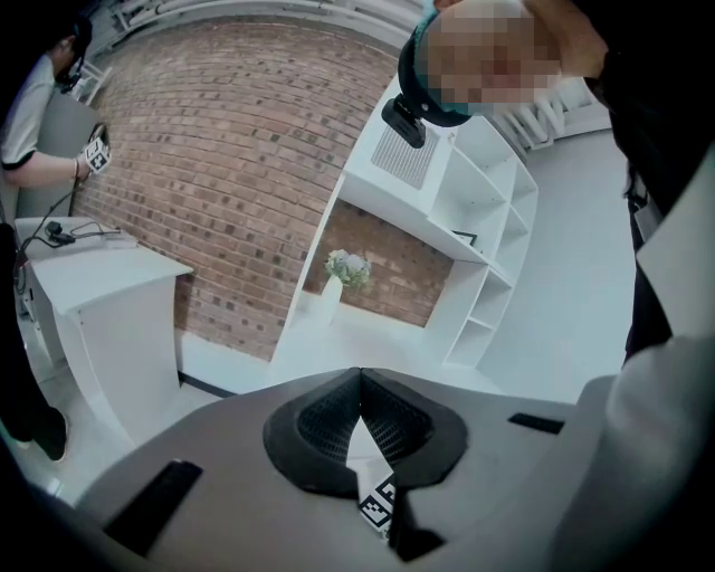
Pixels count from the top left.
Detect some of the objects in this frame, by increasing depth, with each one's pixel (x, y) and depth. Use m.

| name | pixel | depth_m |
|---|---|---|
| white flower vase | [331, 296] | 0.605 |
| white cabinet | [467, 194] | 0.699 |

